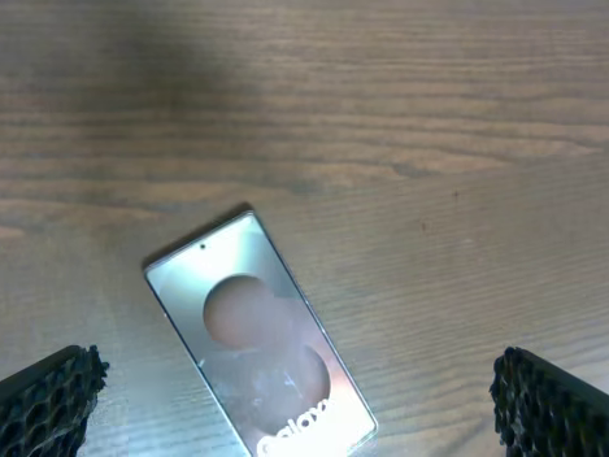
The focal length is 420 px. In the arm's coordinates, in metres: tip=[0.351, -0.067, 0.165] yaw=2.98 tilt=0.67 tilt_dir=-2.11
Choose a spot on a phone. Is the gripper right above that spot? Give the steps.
Phone: pixel (262, 333)
Spot straight below the gripper: (218, 323)
Gap right in the picture ≈ 0.027 m
Gap up in the picture ≈ -0.007 m
Picture right, in the arm's axes = (cos(yaw), sin(yaw)) = (cos(2.98), sin(2.98)) = (-0.987, 0.161)
Picture up, in the arm's axes = (-sin(yaw), cos(yaw)) = (-0.161, -0.987)
Move = gap right · picture right + gap up · picture up = 0.027 · (-0.987, 0.161) + (-0.007) · (-0.161, -0.987) = (-0.026, 0.011) m
Target = tip + move = (0.351, -0.067) + (-0.026, 0.011) = (0.325, -0.056) m
Length of the move = √((-0.026)² + 0.011²) = 0.028 m
Lined up (within 0.02 m)? 0.028 ≥ 0.02, so no
